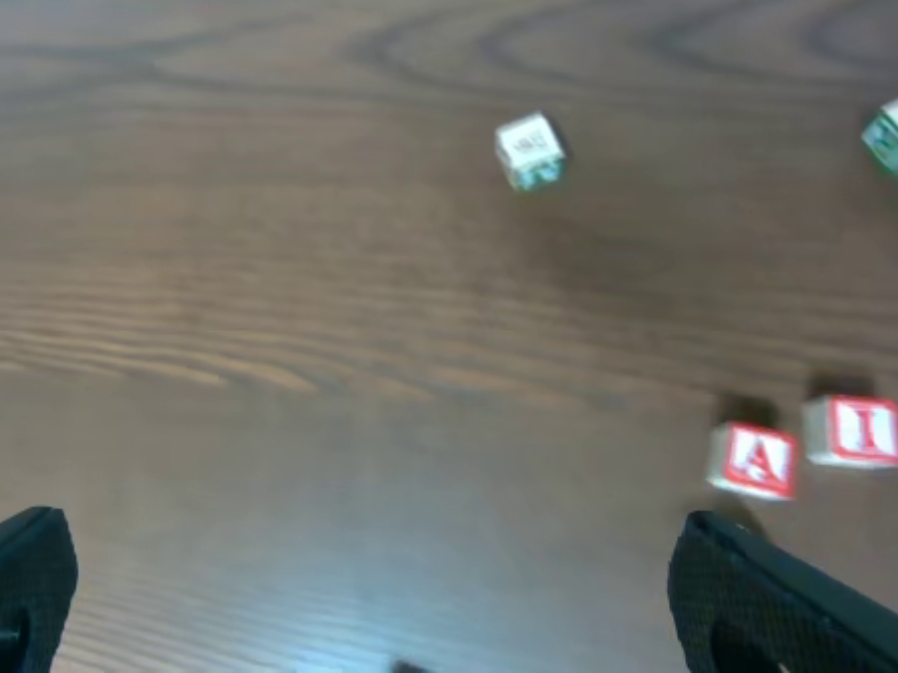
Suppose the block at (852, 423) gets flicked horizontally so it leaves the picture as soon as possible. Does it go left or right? right
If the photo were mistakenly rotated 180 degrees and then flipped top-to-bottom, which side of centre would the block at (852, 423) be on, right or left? left
